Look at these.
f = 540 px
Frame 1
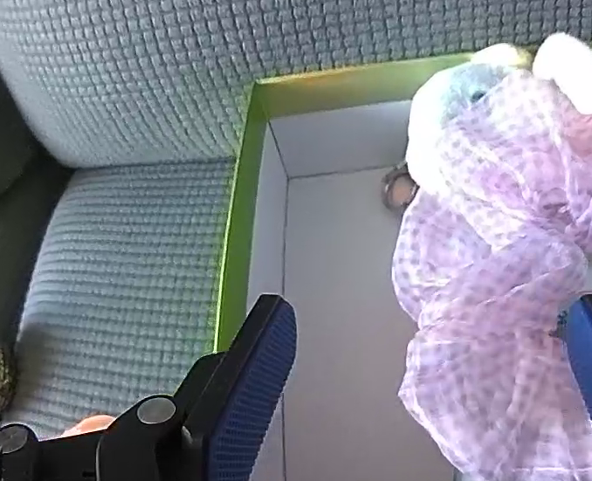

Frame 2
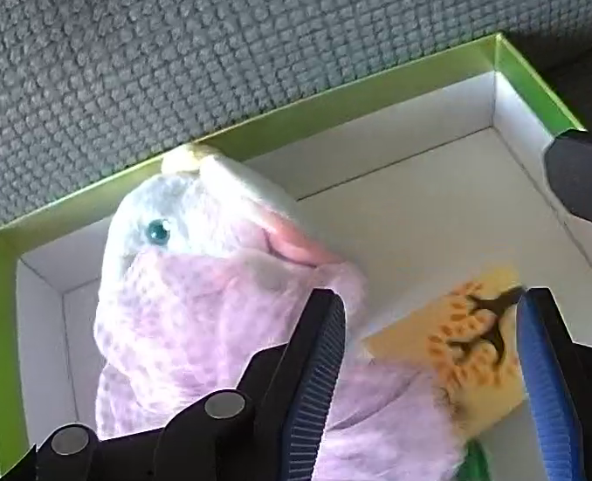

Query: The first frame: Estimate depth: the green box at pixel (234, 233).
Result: roughly 7.8 in
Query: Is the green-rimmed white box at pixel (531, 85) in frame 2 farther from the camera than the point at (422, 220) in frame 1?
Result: yep
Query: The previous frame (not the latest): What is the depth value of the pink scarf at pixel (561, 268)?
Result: roughly 5.0 in
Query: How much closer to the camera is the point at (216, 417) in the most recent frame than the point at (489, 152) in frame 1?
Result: 2.3 in
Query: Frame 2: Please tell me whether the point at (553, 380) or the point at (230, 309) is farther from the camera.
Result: the point at (230, 309)
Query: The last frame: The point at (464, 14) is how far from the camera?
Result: roughly 8.5 in
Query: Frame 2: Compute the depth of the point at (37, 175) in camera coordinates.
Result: roughly 8.6 in
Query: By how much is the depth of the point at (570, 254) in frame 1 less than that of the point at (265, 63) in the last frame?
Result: 3.3 in
